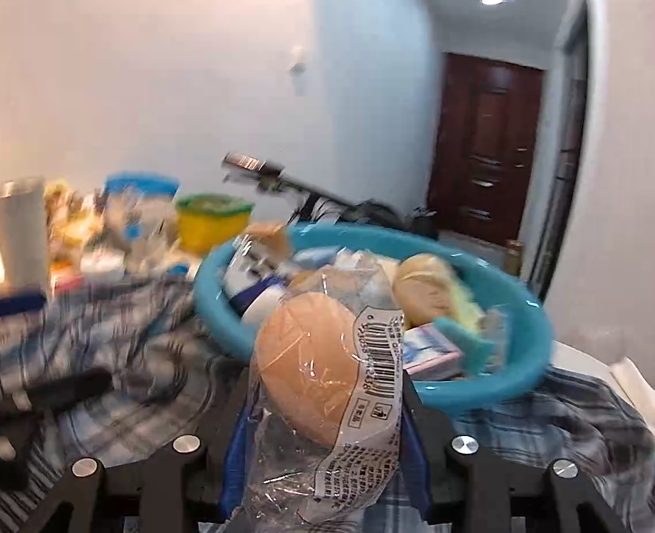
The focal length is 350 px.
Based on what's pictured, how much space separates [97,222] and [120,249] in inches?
5.75

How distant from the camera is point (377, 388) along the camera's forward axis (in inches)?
3.55

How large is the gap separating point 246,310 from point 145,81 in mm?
843

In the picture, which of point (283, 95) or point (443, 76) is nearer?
point (283, 95)

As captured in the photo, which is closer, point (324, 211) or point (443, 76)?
point (324, 211)

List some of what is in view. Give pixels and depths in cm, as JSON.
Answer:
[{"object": "plaid shirt", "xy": [580, 420], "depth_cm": 25.4}, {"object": "basin", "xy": [522, 363], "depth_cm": 21.7}]

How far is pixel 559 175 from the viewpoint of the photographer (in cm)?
228.5

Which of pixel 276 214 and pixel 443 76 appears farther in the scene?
pixel 443 76

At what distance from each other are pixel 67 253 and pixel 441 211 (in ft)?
12.99

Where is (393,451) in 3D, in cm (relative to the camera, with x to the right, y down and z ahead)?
(1.9, 5.1, 8.8)

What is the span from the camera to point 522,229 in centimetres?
351.7

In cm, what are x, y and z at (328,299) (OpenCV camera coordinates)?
(0.0, 1.0, 10.8)

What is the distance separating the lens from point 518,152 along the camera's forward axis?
335.3 centimetres

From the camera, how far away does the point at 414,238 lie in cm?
47.7

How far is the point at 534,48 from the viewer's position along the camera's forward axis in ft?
9.33

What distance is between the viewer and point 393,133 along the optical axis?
8.245 ft

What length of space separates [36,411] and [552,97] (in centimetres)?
382.8

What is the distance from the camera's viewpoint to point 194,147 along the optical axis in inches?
39.42
